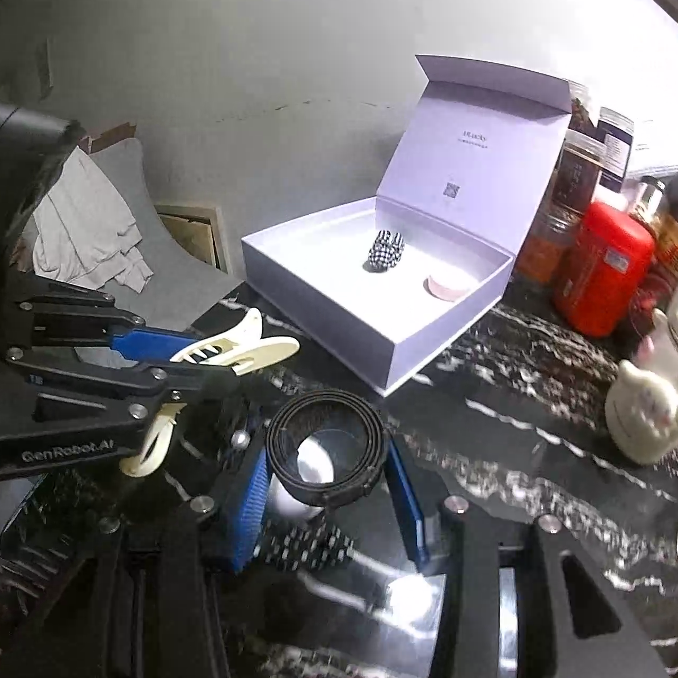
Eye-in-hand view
[request] Suppose the picture is rotated 270 degrees counterclockwise. Is the red canister then in the top or bottom half?
[reply] bottom
[request] Measuring sideways from the red canister, which edge of the frame, right or left, could a ruler reach in the shortest distance?
[reply] right
